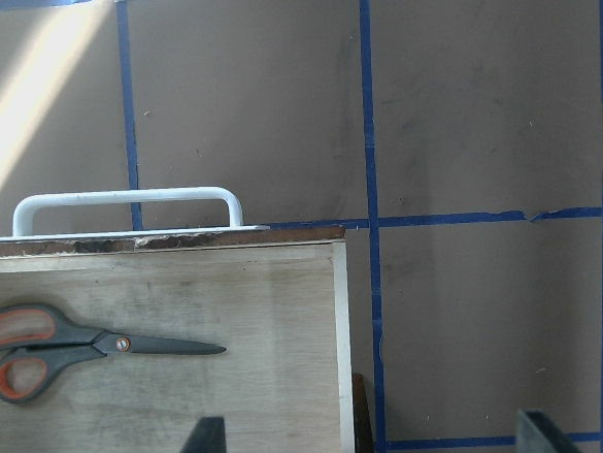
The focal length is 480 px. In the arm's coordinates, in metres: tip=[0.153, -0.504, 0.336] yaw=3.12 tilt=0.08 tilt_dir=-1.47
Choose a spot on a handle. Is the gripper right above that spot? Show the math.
Handle: pixel (31, 205)
Going straight down, the gripper lands at: (353, 324)
Gap right in the picture ≈ -0.232 m
Gap up in the picture ≈ 0.090 m
Picture right, in the arm's axes = (cos(yaw), sin(yaw)) = (cos(3.12), sin(3.12)) = (-1.000, 0.022)
Picture up, in the arm's axes = (-sin(yaw), cos(yaw)) = (-0.022, -1.000)
Move = gap right * picture right + gap up * picture up = -0.232 * (-1.000, 0.022) + 0.090 * (-0.022, -1.000) = (0.230, -0.095) m
Target = tip + move = (0.153, -0.504) + (0.230, -0.095) = (0.383, -0.599) m
Distance to move = sqrt(0.230^2 + (-0.095)^2) = 0.249 m
Lined up (within 0.02 m)? 0.249 >= 0.02, so no
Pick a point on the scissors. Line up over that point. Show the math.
Scissors: pixel (46, 343)
Going straight down, the gripper lands at: (353, 324)
Gap right in the picture ≈ -0.242 m
Gap up in the picture ≈ -0.016 m
Picture right, in the arm's axes = (cos(yaw), sin(yaw)) = (cos(3.12), sin(3.12)) = (-1.000, 0.022)
Picture up, in the arm's axes = (-sin(yaw), cos(yaw)) = (-0.022, -1.000)
Move = gap right * picture right + gap up * picture up = -0.242 * (-1.000, 0.022) + (-0.016) * (-0.022, -1.000) = (0.242, 0.011) m
Target = tip + move = (0.153, -0.504) + (0.242, 0.011) = (0.395, -0.493) m
Distance to move = sqrt(0.242^2 + 0.011^2) = 0.242 m
Lined up before the move (within 0.02 m)? 0.242 >= 0.02, so no
